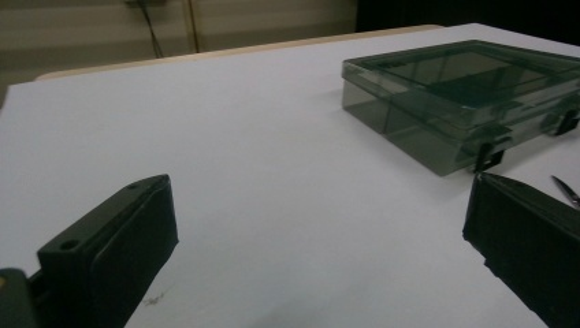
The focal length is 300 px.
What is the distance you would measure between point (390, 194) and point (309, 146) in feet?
0.253

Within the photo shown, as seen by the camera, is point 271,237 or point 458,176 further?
point 458,176

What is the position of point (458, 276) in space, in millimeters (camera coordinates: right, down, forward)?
(88, 59, 155)

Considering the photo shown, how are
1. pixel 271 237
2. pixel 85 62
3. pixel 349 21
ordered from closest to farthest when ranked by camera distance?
pixel 271 237 < pixel 85 62 < pixel 349 21

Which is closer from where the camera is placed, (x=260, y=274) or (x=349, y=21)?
(x=260, y=274)

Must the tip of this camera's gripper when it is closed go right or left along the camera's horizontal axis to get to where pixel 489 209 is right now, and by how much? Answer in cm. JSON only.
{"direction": "right", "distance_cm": 4.6}

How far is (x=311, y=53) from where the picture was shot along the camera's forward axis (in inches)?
17.29

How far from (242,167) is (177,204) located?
0.055 meters

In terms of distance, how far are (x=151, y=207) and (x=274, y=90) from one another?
0.899 feet

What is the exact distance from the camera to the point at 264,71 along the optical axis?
1.234 feet

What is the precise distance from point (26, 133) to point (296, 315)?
0.277m

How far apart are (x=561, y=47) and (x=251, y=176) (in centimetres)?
60.4

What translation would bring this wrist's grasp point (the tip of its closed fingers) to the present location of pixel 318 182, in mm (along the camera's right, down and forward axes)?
(10, 6, 99)

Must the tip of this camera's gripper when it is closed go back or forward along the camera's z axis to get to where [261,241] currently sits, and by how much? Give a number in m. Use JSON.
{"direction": "forward", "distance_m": 0.058}

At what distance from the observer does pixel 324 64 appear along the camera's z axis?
40.3 centimetres

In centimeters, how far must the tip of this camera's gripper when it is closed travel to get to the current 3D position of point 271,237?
7.3

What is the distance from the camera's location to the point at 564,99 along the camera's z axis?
239 mm

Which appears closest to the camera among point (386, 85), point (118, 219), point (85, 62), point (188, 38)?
point (118, 219)

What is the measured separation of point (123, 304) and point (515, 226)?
9.3 centimetres

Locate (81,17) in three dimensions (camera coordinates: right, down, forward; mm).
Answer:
(-810, -571, 1140)

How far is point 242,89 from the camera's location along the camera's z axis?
1.093 ft

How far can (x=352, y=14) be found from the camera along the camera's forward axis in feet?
6.115

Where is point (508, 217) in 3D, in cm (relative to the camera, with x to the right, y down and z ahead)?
(5.5, 1.4, 7.5)

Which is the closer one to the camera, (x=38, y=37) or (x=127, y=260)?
(x=127, y=260)

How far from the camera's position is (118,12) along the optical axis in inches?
47.16

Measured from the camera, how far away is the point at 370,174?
0.221 m

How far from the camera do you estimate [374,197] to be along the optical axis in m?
0.201
